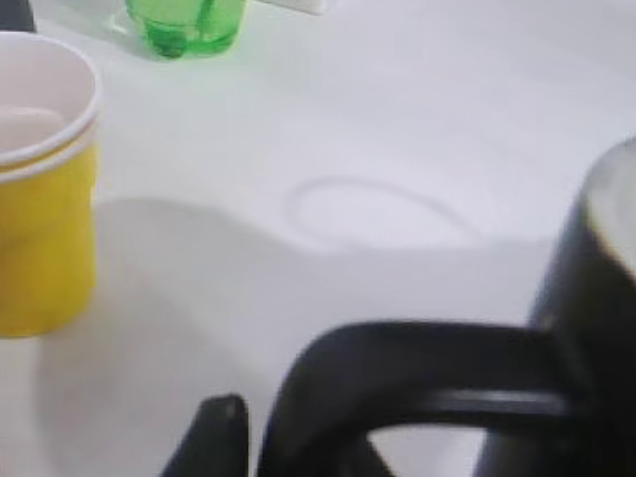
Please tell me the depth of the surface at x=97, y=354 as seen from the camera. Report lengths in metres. 0.29 m
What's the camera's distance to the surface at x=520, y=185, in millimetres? 369 mm
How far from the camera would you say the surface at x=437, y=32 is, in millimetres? 463 mm
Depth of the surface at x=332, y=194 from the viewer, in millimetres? 359 mm
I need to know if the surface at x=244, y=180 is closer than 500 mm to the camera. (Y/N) Y
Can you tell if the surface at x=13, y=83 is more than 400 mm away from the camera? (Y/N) N
